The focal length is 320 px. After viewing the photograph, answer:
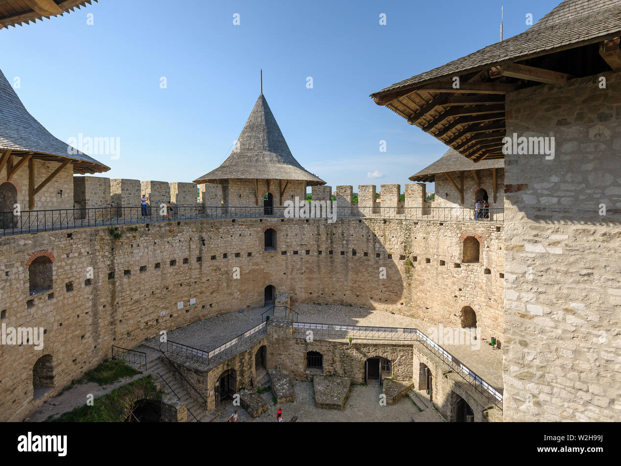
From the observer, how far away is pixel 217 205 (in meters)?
17.5

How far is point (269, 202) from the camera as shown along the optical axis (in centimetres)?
1965

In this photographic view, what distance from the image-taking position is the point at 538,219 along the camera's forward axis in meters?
4.71

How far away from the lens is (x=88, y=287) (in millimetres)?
11400

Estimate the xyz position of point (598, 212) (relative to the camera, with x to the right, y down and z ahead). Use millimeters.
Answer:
(3881, -277, 4343)

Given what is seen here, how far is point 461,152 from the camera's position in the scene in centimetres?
957

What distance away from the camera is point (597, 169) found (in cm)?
432

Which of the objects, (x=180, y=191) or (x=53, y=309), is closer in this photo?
(x=53, y=309)

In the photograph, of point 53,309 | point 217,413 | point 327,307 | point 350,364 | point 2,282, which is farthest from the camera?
point 327,307

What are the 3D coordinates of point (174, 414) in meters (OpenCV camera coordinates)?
(-4.57, 6.11, 10.83)

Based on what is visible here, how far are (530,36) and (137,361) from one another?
1464 cm

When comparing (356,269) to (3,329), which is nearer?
(3,329)

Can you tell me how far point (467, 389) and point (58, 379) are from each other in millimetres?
13284

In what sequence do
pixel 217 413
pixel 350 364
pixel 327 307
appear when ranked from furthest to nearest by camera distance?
pixel 327 307 > pixel 350 364 > pixel 217 413

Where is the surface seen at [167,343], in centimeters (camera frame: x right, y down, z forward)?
(-608, 469, 1363)

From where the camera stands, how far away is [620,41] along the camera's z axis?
3.91 meters

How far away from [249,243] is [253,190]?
3155 mm

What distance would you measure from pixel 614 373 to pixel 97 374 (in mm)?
13761

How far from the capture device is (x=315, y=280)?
18782mm

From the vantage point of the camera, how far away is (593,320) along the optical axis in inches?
171

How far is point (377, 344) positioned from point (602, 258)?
10821 millimetres

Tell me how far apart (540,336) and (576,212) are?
1839 millimetres

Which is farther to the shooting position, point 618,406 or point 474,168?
point 474,168
